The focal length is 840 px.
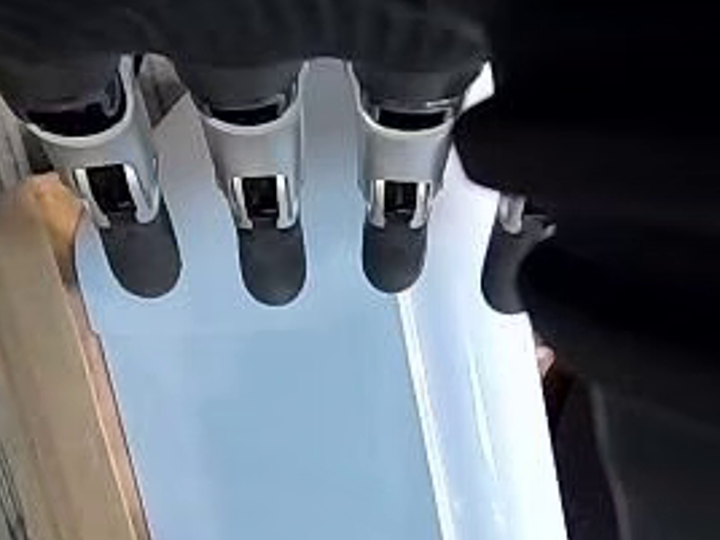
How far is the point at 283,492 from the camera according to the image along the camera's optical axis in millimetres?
272

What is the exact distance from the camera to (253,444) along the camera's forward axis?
0.286 metres

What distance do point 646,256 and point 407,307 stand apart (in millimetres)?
131

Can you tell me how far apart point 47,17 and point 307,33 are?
2.5 centimetres

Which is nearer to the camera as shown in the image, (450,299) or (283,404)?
(450,299)

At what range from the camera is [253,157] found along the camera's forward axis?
150mm

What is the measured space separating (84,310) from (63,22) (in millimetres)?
345

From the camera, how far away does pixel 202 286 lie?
30.4 cm

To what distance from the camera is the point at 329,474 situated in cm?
24.0

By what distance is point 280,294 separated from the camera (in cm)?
18.2

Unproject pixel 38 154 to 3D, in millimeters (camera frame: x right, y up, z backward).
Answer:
(-219, 76, -599)

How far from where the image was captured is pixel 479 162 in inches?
2.81

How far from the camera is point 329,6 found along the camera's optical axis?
0.261 ft

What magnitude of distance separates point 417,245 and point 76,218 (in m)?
0.288

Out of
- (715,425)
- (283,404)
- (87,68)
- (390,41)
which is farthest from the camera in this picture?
(283,404)

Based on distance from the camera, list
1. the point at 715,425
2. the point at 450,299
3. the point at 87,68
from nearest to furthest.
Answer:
the point at 715,425, the point at 87,68, the point at 450,299

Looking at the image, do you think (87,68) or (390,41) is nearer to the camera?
(390,41)

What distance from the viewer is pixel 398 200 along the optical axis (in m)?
0.162

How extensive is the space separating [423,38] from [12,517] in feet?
1.776

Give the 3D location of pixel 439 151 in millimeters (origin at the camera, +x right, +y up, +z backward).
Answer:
(13, 19, -153)

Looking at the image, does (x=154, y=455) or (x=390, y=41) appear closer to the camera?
(x=390, y=41)

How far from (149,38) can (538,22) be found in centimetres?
4.4

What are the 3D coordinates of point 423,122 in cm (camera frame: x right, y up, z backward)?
(1.0, 2.2, -14.4)
